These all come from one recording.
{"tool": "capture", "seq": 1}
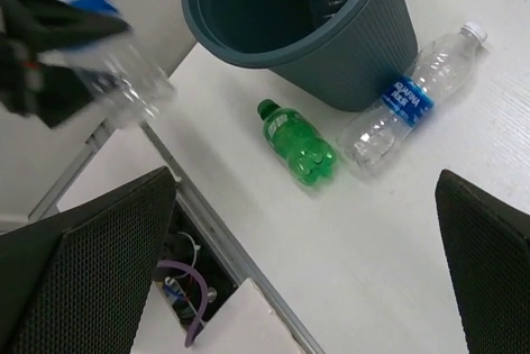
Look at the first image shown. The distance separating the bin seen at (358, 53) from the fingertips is three hundred seventeen millimetres.
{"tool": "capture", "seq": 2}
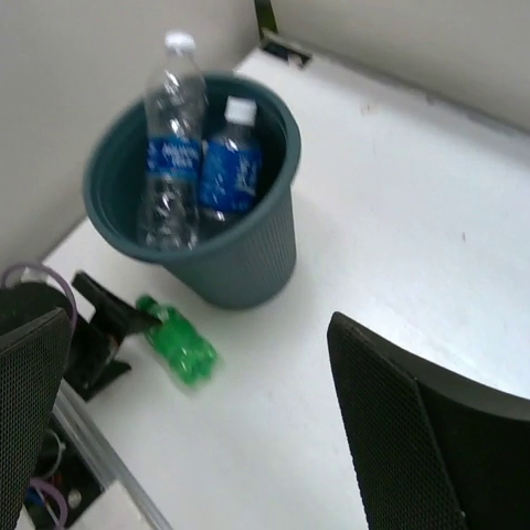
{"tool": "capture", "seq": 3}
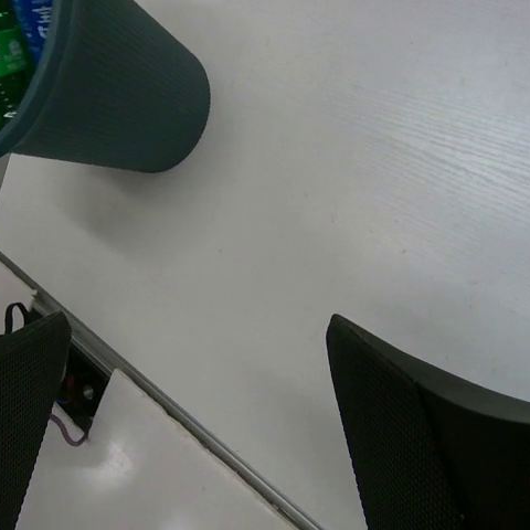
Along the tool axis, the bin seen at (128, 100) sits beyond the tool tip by two hundred ninety millimetres.
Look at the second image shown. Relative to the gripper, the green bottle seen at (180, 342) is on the left.
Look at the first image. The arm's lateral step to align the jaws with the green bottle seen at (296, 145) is twenty-nine millimetres left.
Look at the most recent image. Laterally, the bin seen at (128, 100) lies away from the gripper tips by seventy-six millimetres left.
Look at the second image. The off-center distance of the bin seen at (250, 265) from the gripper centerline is forty-two millimetres right.
